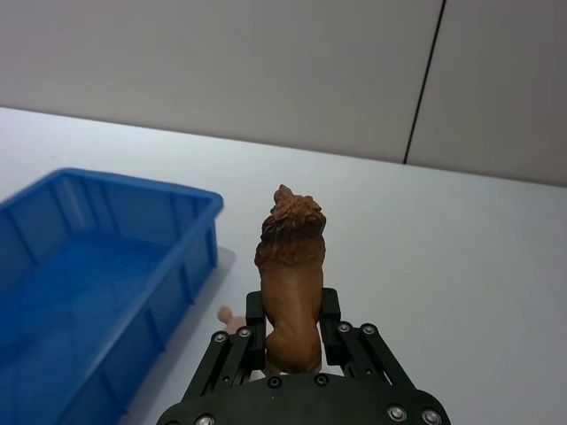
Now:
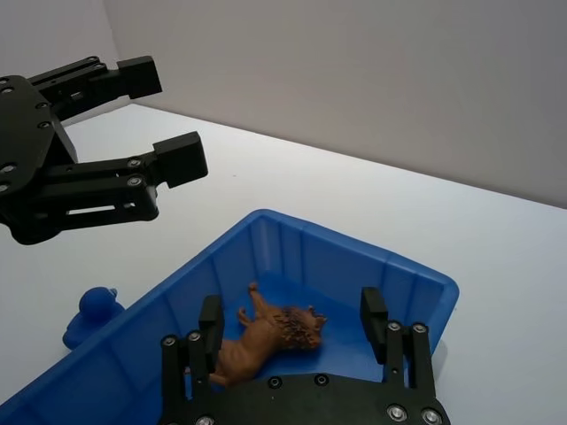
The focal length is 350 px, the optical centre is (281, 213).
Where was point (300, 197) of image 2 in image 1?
[123, 168]
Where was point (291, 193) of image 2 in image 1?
[113, 166]
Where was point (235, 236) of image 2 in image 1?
[34, 193]
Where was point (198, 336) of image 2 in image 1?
on the gripper
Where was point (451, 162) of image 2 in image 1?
[254, 127]
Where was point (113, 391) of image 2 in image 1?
out of view
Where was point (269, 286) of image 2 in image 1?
[86, 240]
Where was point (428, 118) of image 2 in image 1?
[229, 91]
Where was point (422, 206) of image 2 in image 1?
[230, 163]
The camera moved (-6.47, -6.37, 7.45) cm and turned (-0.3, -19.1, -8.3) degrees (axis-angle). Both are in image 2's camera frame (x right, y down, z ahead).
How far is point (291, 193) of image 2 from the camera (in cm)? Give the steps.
Match in image 1: (113, 166)
Lens distortion: small
Without the rotation = (113, 166) rotated by (0.3, 19.1, 8.3) degrees = (248, 155)
Parallax in x = 248 - 291 = -43 px
Pixels from centre = 248 - 281 = -33 px
Depth = (focal length * move right - pixels from centre * move ahead) / parallax = (350 * (-6.47) - (-33) * 7.45) / (-43) = (-2264.5 - (-245.85)) / (-43) = -2018.65 / (-43) = 46.9 cm
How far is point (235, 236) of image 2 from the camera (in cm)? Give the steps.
Match in image 1: (34, 193)
Lens distortion: small
Without the rotation = (34, 193) rotated by (0.3, 19.1, 8.3) degrees = (184, 172)
Parallax in y = 172 - 236 = -64 px
Pixels from centre = 172 - 213 = -41 px
Depth = (focal length * move down - pixels from centre * move ahead) / parallax = (350 * (-6.37) - (-41) * 7.45) / (-64) = (-2229.5 - (-305.45)) / (-64) = -1924.05 / (-64) = 30.1 cm
